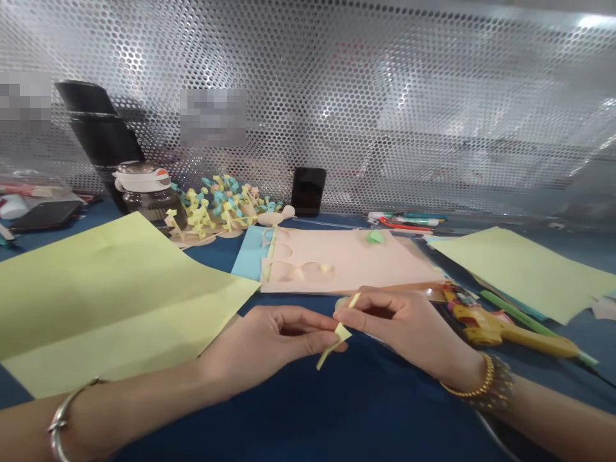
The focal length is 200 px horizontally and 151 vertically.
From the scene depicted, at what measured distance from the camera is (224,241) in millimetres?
399

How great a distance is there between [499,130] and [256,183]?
55.8 cm

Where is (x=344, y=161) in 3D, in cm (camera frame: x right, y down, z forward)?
(8.2, -21.9, 48.6)

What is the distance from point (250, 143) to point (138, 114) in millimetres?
227

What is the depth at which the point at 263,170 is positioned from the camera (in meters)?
0.479

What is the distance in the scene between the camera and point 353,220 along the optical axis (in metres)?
0.553

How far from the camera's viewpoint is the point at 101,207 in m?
0.461

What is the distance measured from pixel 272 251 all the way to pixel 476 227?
57.8 centimetres

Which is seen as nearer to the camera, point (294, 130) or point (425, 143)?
point (294, 130)

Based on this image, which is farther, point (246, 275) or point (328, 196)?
point (328, 196)

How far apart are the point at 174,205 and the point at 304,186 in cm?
86.5

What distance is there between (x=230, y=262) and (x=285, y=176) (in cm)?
30.2

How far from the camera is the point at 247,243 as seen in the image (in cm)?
38.8

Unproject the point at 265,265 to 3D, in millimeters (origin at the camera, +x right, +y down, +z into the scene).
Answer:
(-75, 76, 337)

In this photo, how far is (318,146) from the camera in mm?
455

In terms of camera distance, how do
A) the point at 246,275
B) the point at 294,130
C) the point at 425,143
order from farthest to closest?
the point at 425,143 → the point at 294,130 → the point at 246,275

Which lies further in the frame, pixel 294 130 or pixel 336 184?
pixel 336 184

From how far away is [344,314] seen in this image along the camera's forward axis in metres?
0.186

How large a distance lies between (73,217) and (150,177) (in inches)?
11.29

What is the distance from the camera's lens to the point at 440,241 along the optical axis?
0.459m

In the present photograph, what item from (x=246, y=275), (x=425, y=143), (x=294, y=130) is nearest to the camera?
(x=246, y=275)

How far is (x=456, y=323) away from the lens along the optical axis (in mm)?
293

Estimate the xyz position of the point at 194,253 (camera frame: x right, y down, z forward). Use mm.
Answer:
(-206, 54, 346)
